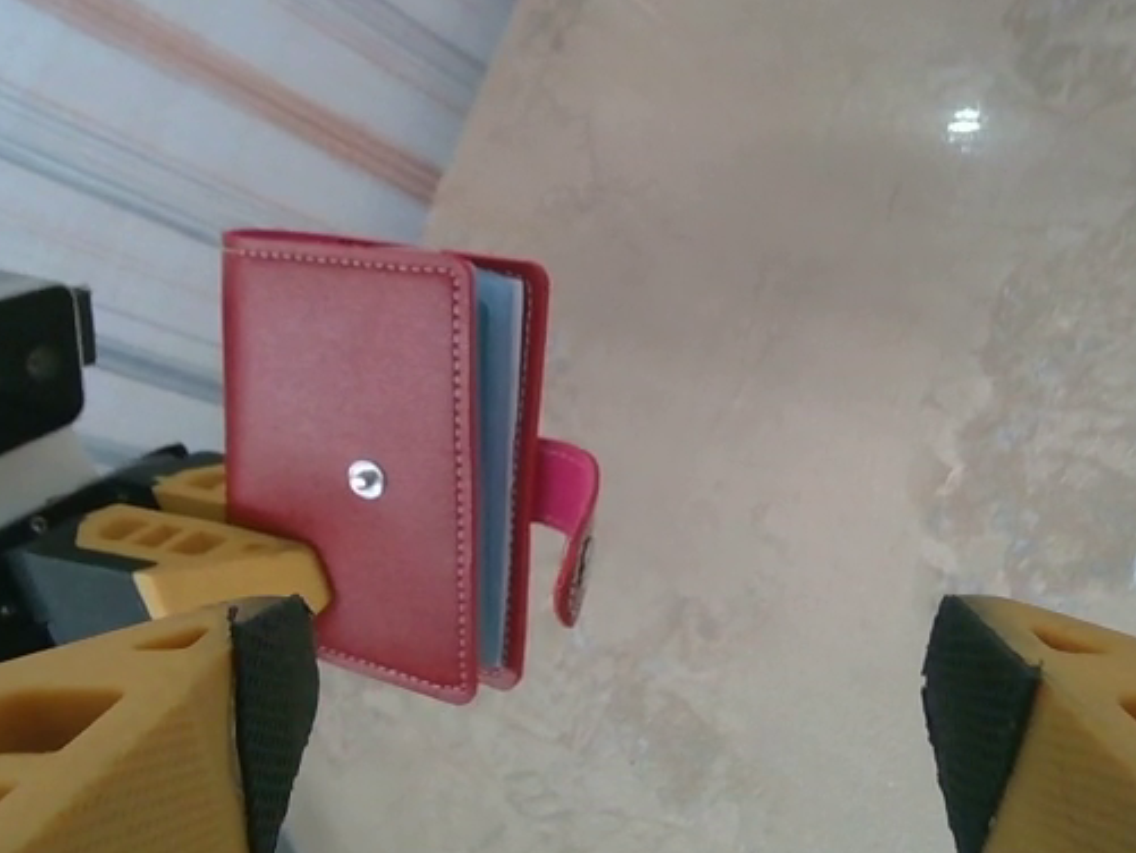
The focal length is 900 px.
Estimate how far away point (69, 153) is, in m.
0.620
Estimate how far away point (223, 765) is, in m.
0.076
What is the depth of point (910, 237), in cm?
39.7
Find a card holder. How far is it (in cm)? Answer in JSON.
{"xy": [379, 459], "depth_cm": 19.8}
